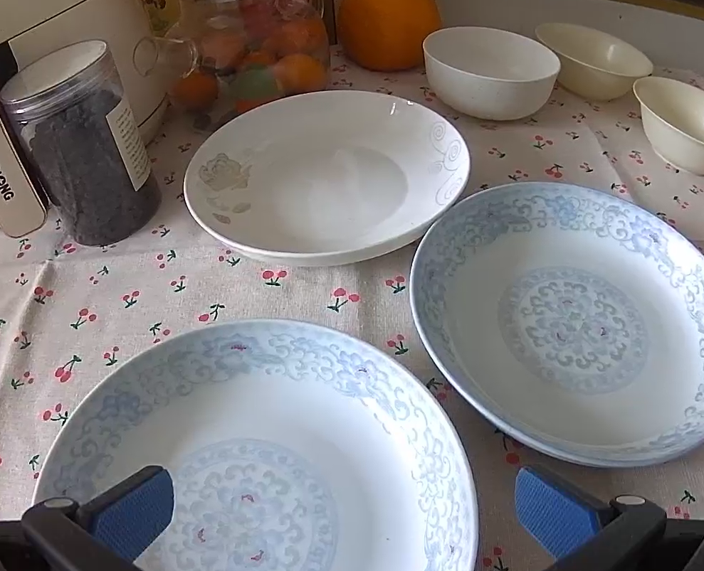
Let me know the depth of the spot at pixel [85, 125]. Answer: 27.6 centimetres
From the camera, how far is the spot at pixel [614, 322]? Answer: 26.0 centimetres
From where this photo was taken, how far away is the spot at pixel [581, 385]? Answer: 23.6 centimetres
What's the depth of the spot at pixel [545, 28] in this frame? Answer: 45.7 centimetres
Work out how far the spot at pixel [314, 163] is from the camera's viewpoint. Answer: 36.4 centimetres
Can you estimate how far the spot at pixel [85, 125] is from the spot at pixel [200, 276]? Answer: 11.8 centimetres
